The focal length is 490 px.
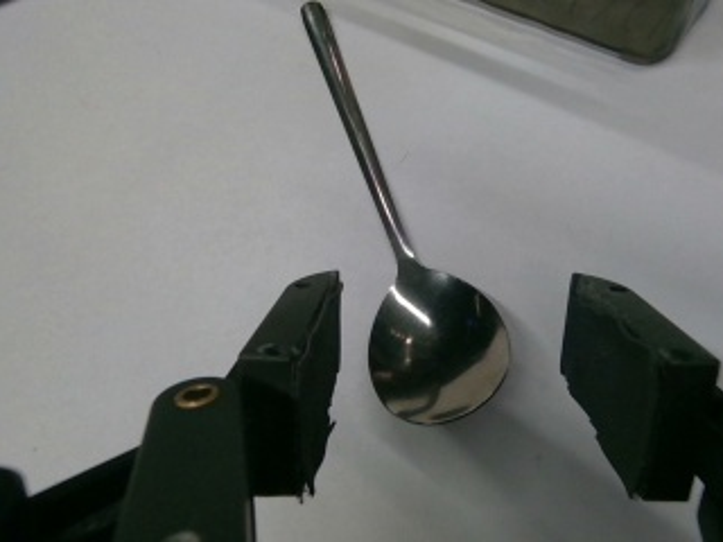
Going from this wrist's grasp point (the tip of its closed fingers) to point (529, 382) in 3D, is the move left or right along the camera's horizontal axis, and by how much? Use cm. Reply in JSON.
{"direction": "right", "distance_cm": 2.5}

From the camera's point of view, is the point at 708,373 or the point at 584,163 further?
the point at 584,163

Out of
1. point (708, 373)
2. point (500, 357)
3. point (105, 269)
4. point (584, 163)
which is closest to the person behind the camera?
point (708, 373)

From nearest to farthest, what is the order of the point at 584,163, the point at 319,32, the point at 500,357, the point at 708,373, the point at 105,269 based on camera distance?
the point at 708,373, the point at 500,357, the point at 584,163, the point at 105,269, the point at 319,32

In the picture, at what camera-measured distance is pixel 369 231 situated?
157 millimetres

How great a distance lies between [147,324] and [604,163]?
15.3 centimetres

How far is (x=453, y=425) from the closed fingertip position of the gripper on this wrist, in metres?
0.035

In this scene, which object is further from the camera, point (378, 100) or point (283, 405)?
point (378, 100)

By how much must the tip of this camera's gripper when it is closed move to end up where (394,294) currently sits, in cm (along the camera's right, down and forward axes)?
(-0.9, 0.0, 2.7)

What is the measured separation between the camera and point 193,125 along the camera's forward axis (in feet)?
0.652

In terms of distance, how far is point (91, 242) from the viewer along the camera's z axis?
18.4 cm

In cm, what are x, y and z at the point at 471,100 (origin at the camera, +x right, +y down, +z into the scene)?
(3.9, -6.1, 17.2)

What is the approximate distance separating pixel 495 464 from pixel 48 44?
0.894 feet

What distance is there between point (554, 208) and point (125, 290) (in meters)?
0.141

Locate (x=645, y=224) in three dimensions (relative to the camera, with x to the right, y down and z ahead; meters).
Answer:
(0.082, -0.013, 0.134)

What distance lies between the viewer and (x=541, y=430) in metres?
0.120

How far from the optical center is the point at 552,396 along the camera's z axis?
0.122 meters

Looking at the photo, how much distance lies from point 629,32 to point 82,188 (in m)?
0.206

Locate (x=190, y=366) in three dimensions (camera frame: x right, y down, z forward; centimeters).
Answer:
(-5.0, 2.9, 15.1)

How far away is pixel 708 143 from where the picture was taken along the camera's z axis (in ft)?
0.462

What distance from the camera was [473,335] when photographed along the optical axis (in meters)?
0.114

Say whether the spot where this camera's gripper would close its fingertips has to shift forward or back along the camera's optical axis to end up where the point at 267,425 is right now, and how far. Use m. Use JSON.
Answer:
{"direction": "back", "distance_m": 0.040}

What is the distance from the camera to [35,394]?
16.1 cm

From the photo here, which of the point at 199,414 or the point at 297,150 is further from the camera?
the point at 297,150

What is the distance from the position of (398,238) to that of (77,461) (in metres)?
0.113

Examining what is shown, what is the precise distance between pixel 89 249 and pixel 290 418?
0.144 metres

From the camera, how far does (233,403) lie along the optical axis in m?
0.068
